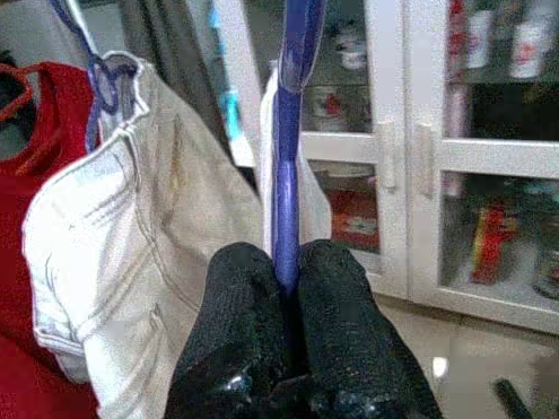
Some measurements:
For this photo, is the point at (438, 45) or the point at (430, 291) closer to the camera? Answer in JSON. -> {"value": "point at (438, 45)"}
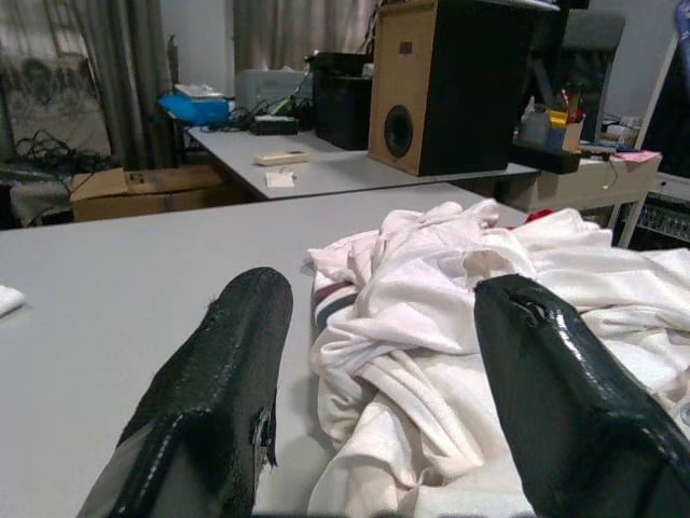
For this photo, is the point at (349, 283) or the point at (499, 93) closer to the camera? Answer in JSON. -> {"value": "point at (349, 283)"}
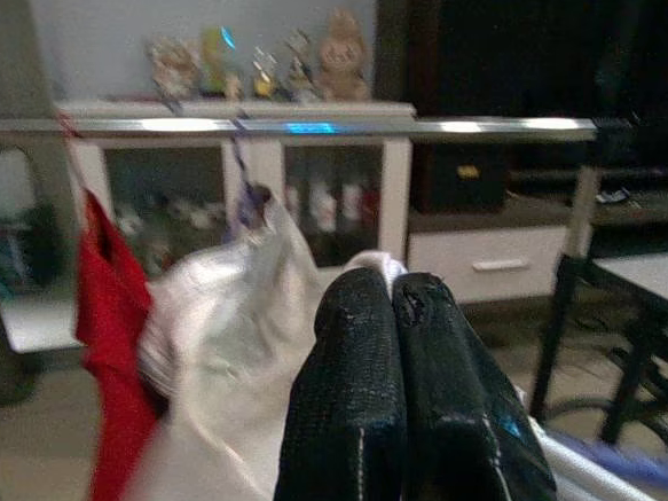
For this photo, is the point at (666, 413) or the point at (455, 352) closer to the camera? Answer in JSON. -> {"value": "point at (455, 352)"}
